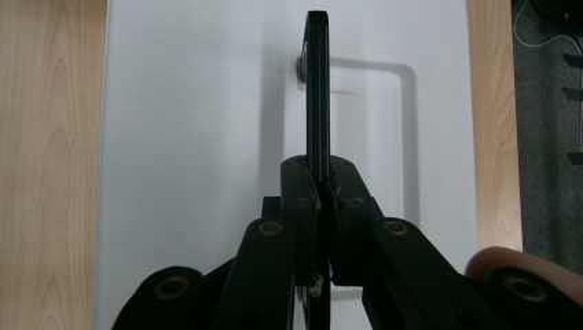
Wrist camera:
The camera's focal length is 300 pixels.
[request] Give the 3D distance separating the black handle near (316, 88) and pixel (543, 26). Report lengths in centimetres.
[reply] ~151 cm
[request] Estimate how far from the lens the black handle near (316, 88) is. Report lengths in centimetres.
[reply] ~10 cm
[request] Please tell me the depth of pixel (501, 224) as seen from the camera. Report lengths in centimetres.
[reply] ~33 cm
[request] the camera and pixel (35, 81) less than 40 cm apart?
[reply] yes
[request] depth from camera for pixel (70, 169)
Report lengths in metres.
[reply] ~0.25 m
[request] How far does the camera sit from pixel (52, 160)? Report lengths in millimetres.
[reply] ~252 mm
